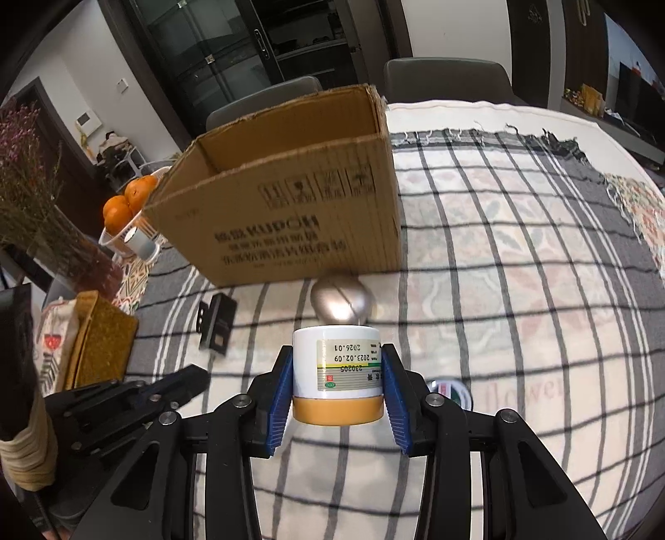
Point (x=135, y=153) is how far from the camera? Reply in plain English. I'd say 120.8 centimetres.
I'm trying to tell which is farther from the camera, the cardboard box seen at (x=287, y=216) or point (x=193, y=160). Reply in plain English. Point (x=193, y=160).
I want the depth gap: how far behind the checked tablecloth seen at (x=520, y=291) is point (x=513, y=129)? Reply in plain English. By about 14.6 centimetres.
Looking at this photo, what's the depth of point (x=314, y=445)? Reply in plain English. Close to 18.9 centimetres.
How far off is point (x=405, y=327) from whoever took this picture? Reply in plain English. About 22.5 centimetres from the camera.
